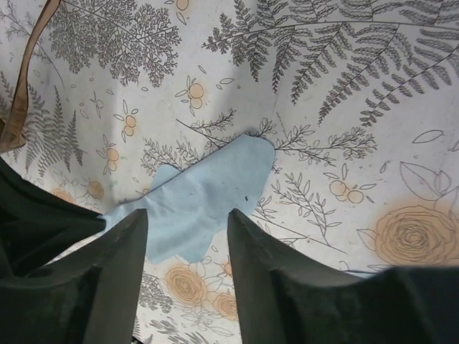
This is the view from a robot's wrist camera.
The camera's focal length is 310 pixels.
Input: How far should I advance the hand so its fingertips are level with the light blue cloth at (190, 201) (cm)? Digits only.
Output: 5.4
